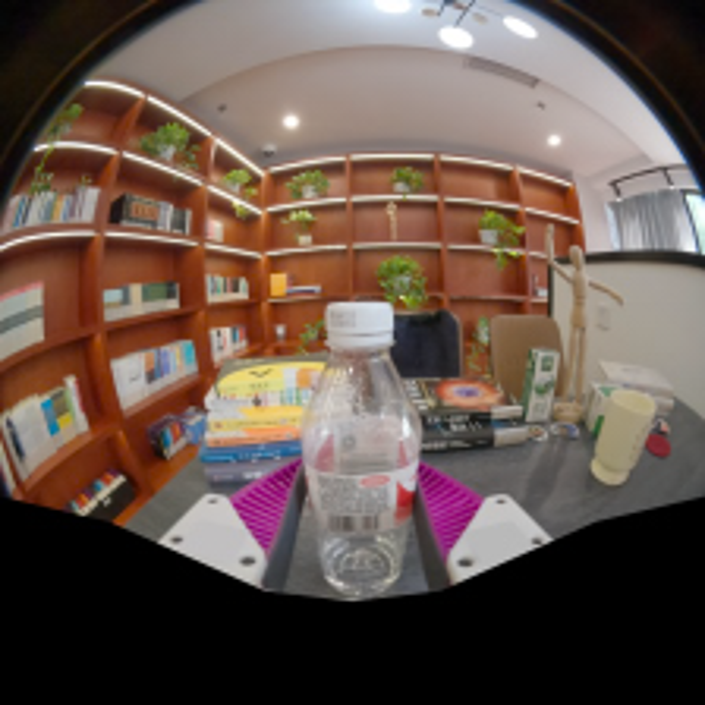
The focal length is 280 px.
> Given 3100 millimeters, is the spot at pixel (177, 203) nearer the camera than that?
Yes.
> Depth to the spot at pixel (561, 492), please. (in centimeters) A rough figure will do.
23 centimeters.
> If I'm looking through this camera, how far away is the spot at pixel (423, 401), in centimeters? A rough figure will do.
45 centimeters.
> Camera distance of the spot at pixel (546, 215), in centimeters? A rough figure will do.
191 centimeters.
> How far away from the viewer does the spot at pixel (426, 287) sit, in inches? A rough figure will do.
92 inches.
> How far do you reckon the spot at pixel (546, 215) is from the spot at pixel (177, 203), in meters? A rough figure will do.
3.16 meters.
